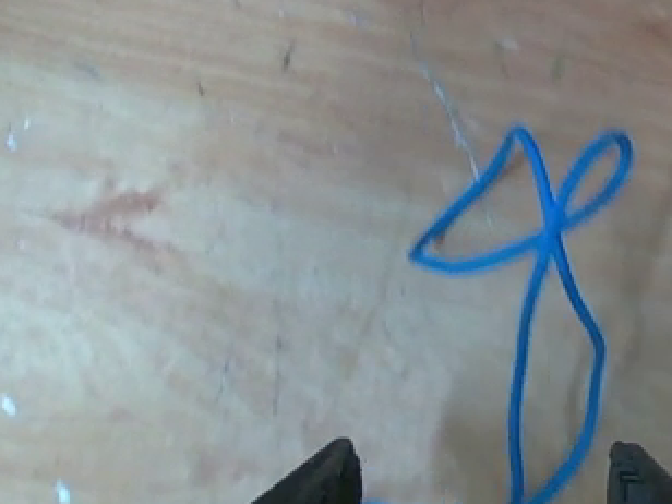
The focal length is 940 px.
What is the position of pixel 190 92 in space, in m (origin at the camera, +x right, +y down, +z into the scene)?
(-0.027, -0.030, 0.195)

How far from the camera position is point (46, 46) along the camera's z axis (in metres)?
0.20

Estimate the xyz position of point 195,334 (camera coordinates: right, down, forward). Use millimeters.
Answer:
(-26, 17, 191)

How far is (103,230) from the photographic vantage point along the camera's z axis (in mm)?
199

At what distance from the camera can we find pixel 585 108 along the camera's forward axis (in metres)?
0.17

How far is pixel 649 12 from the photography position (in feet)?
0.55

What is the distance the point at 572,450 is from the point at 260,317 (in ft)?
0.21

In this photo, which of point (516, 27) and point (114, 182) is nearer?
point (516, 27)

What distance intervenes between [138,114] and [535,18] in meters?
0.08

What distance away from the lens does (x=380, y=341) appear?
0.18 m

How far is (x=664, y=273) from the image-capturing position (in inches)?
6.44

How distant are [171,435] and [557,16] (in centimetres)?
10.9

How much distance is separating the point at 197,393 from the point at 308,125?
0.06 metres

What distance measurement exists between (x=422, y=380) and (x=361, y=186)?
3.9cm

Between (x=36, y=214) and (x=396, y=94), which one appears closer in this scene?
(x=396, y=94)

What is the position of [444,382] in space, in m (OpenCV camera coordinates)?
(0.021, 0.025, 0.175)

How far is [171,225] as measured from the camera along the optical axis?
19.4 centimetres

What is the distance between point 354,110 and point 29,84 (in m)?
0.07

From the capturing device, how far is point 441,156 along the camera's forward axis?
0.585 ft

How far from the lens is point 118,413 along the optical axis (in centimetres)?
19.5
